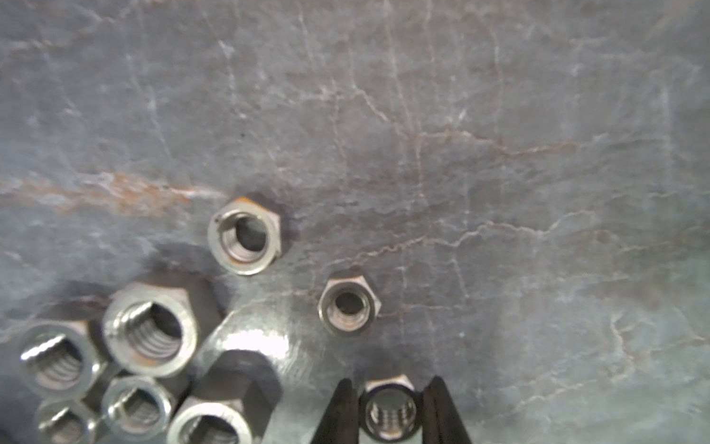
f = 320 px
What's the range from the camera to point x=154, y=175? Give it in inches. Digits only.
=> 3.6
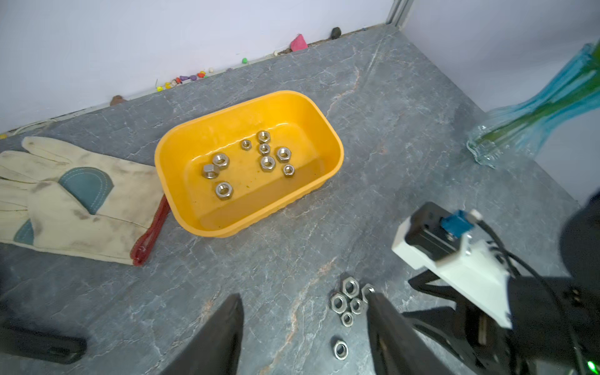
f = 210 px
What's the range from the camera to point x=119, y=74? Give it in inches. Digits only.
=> 14.7
